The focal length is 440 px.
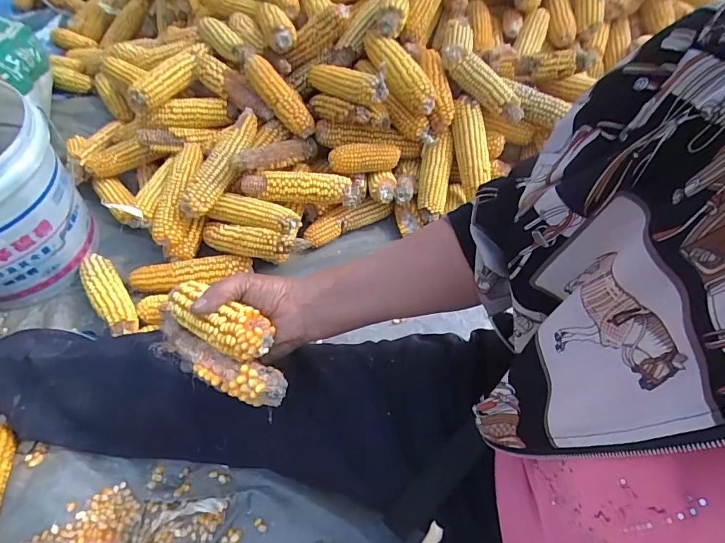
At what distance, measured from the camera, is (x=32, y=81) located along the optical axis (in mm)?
711

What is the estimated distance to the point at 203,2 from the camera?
0.708 meters

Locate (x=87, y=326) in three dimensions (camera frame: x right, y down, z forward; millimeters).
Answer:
(-415, 84, 658)

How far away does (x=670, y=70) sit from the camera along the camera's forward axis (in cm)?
23.5

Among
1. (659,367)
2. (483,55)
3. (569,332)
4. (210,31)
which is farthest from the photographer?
(483,55)

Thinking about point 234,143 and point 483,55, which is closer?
point 234,143

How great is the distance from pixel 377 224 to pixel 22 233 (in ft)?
1.717

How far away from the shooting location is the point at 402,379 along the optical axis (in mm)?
480

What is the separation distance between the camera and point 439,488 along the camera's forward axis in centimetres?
43.2

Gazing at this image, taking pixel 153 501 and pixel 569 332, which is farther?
pixel 153 501

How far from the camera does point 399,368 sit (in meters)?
0.492

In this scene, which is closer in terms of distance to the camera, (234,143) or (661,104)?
(661,104)

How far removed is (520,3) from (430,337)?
69.9 centimetres

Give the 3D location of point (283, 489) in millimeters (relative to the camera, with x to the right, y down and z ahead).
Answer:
(-98, 273, 544)

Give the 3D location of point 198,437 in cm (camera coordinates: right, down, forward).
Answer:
(-18.8, 19.0, 49.8)

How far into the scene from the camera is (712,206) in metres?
0.202

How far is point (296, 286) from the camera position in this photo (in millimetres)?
419

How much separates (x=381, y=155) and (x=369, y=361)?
37.7 centimetres

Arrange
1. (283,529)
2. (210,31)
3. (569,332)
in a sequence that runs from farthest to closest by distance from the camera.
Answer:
(210,31), (283,529), (569,332)

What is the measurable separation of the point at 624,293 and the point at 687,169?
0.233 feet

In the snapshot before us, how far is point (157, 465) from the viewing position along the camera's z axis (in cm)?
56.0

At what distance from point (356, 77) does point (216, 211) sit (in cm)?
29.8

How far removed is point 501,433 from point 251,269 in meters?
0.494
